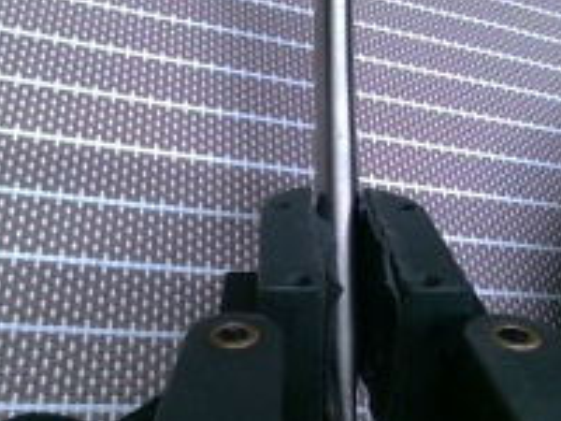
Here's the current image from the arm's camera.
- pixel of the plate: no plate visible
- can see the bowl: no
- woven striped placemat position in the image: (x=116, y=130)
